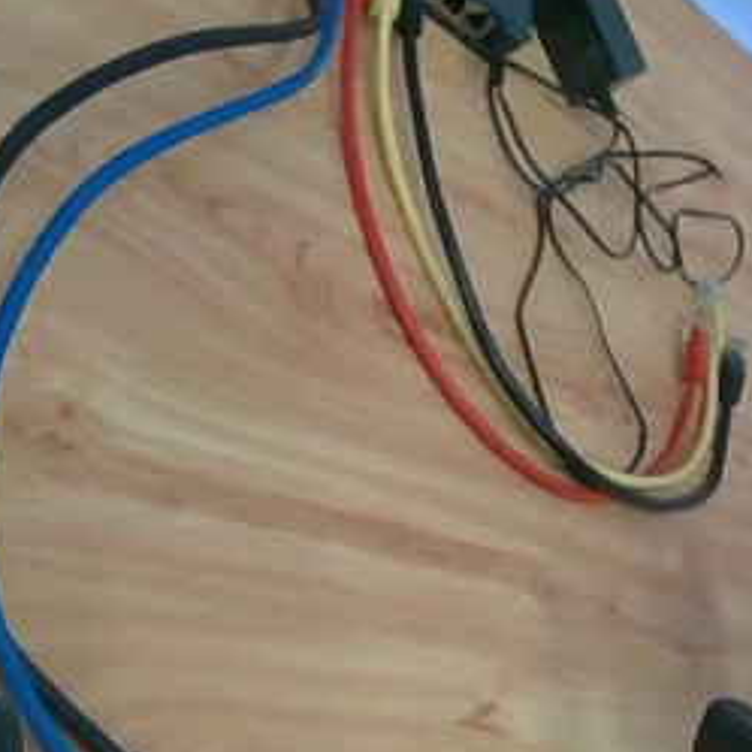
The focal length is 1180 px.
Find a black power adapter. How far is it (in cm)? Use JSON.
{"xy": [581, 25], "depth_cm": 59.5}
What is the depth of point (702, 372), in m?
0.617
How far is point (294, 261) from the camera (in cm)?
43.0
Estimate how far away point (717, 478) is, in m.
0.601
